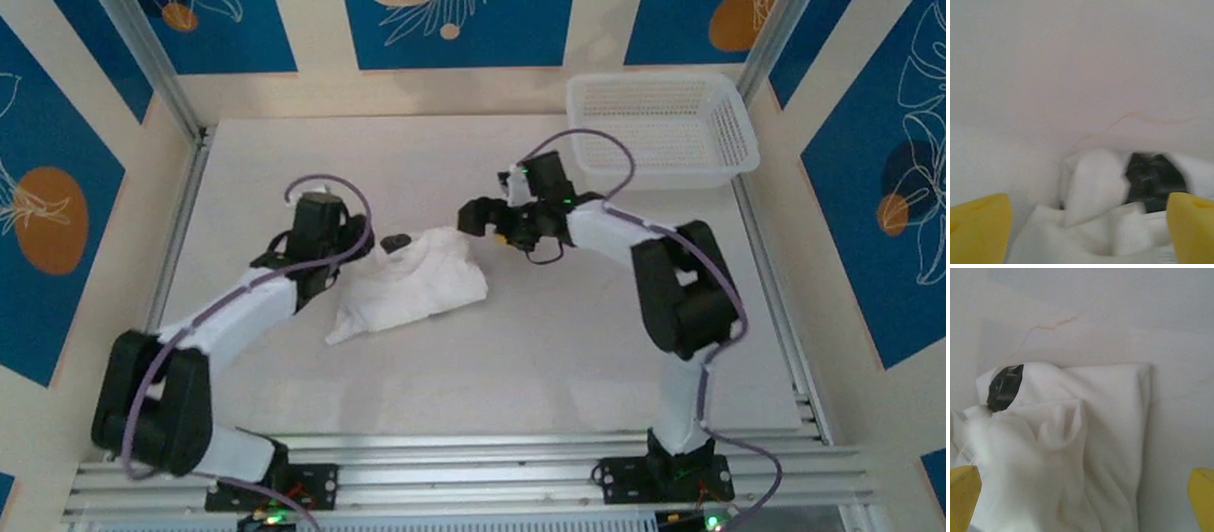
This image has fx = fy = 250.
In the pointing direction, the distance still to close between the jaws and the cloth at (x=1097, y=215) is 5.9 cm.
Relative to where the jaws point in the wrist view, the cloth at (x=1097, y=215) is 7.0 cm down.
